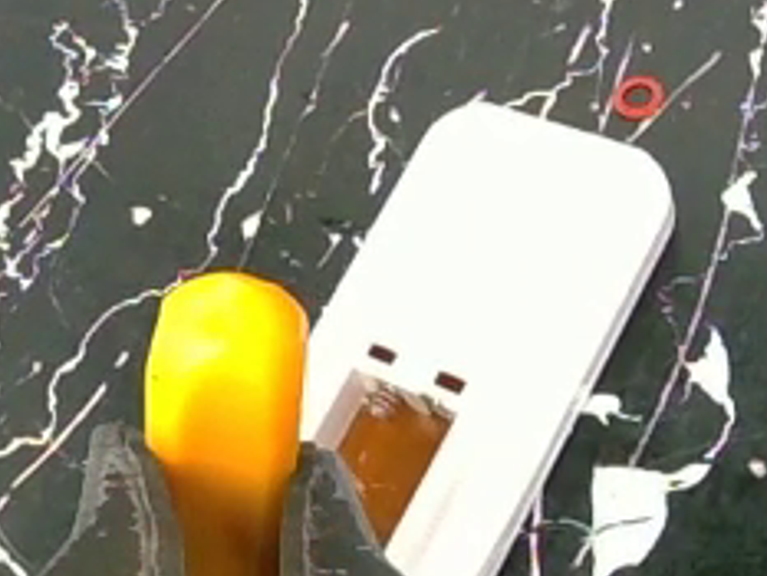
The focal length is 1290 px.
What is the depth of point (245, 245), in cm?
26.9
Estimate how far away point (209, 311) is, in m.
0.122
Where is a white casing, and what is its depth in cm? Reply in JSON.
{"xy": [508, 255], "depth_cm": 22.7}
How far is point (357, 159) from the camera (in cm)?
26.8
